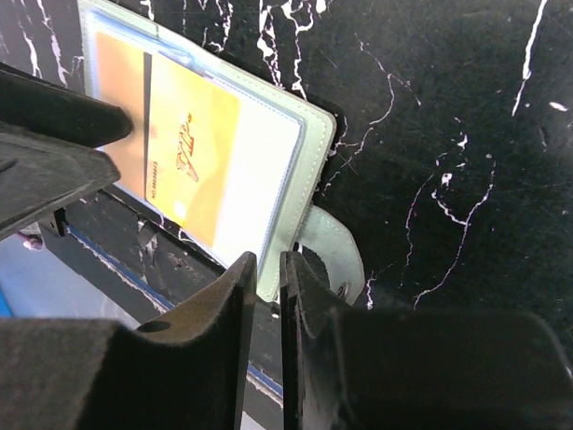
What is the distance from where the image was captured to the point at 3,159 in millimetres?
133

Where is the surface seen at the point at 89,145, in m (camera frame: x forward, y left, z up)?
(0.191, 0.103, 0.036)

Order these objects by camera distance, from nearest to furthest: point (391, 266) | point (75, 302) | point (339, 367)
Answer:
point (339, 367) → point (391, 266) → point (75, 302)

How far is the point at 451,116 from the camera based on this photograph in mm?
115

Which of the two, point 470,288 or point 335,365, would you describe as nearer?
point 335,365

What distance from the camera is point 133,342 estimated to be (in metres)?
0.033

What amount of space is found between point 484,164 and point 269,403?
21.1 centimetres

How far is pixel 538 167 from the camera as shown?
0.107m

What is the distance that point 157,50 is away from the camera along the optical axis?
16.5cm

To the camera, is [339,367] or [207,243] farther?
[207,243]

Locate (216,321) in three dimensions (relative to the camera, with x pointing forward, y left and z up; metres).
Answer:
(0.075, 0.014, -0.022)

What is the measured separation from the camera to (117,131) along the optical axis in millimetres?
192

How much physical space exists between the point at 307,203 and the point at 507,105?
78 millimetres

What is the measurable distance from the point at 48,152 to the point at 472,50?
14.9 cm

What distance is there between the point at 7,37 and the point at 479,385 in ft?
1.124

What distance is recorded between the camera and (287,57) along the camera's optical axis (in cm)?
14.0

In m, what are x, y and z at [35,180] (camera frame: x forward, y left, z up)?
(0.140, 0.096, 0.013)

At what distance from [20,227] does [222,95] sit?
0.097m

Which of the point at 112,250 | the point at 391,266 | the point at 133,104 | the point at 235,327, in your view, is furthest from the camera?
the point at 112,250

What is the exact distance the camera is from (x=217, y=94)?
156mm

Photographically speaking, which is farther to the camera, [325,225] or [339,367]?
[325,225]

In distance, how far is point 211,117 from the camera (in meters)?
0.162

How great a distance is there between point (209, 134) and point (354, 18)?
0.079m
